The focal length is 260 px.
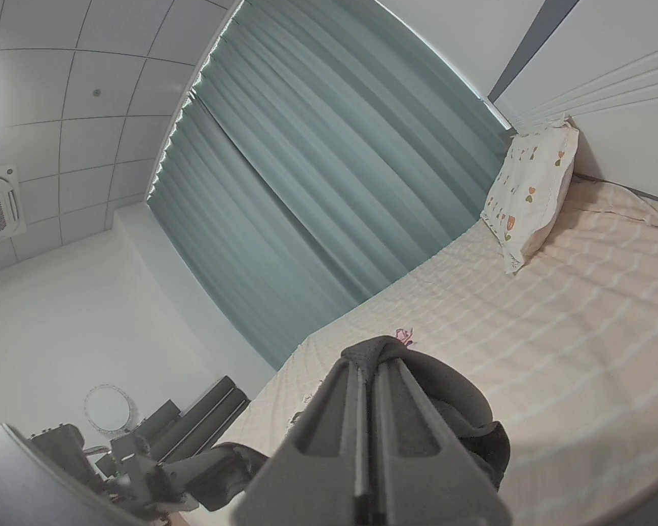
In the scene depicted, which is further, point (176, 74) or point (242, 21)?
point (176, 74)

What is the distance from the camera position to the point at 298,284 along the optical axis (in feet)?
7.734

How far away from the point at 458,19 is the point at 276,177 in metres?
1.709

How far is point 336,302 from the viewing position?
2217mm

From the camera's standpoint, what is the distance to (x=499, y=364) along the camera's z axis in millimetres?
445

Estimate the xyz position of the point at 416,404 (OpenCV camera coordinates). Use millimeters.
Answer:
(24, 41, 69)

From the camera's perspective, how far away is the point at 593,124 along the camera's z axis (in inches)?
13.28

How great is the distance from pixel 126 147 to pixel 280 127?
5.648ft

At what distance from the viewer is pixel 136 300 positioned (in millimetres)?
2824

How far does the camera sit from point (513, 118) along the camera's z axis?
82.3 cm

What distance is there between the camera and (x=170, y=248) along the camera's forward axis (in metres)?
3.094

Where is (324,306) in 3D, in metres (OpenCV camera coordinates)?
(-0.042, 0.375, 2.307)

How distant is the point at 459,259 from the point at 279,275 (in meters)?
1.725

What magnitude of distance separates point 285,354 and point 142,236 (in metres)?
2.219

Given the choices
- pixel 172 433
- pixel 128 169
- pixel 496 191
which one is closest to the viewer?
pixel 496 191

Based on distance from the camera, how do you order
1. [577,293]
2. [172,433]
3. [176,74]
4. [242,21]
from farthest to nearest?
[172,433] → [176,74] → [242,21] → [577,293]

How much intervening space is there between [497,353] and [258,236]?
2.178 metres

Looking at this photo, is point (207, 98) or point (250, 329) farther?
point (250, 329)

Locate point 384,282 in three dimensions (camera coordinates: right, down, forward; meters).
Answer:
(0.418, 0.157, 1.992)

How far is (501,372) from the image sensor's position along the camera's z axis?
16.77 inches

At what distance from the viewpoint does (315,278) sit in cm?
222.5

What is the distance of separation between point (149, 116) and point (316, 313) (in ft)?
8.113
